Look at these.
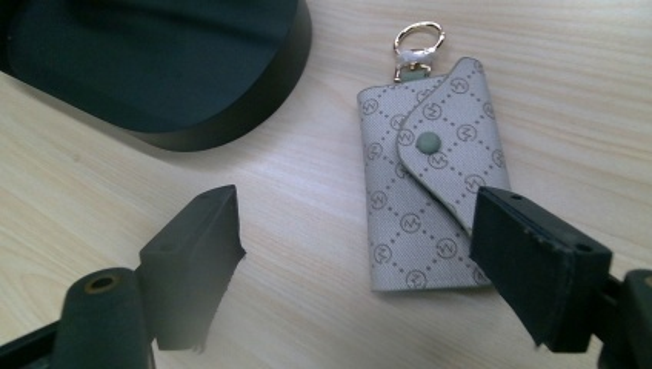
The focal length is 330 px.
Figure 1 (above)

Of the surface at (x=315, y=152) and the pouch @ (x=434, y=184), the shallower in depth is the pouch @ (x=434, y=184).
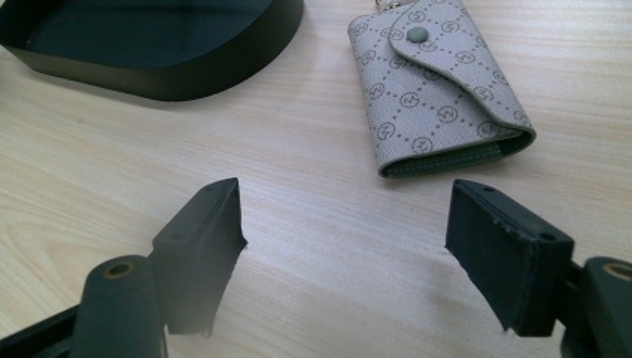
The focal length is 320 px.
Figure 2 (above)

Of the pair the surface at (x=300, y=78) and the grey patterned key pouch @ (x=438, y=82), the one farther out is the surface at (x=300, y=78).
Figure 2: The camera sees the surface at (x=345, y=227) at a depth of 146 mm.
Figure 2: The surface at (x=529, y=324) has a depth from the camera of 70 mm.
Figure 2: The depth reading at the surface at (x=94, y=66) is 216 mm.
